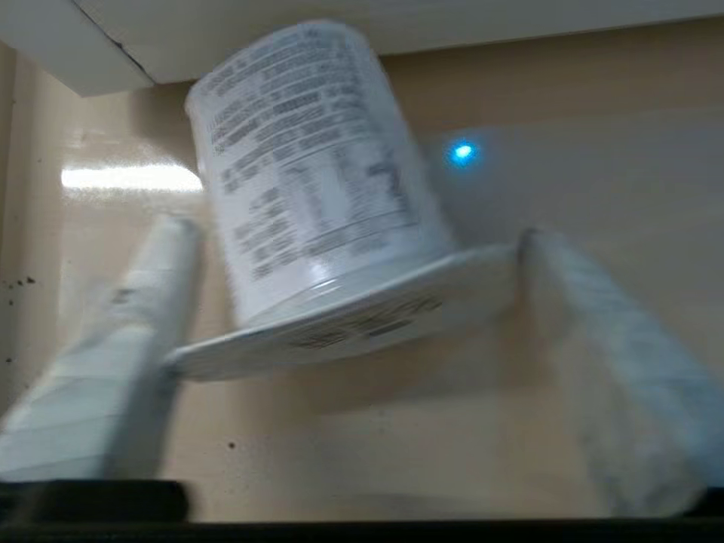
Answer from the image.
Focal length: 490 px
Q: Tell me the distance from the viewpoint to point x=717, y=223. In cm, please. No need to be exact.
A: around 13 centimetres
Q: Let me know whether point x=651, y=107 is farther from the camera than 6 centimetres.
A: yes
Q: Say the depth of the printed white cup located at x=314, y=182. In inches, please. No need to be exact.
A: around 4 inches
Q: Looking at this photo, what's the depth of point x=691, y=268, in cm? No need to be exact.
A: around 13 centimetres
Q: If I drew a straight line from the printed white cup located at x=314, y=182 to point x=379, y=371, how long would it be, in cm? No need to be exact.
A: around 6 centimetres
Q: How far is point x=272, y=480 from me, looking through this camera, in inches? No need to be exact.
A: around 5 inches
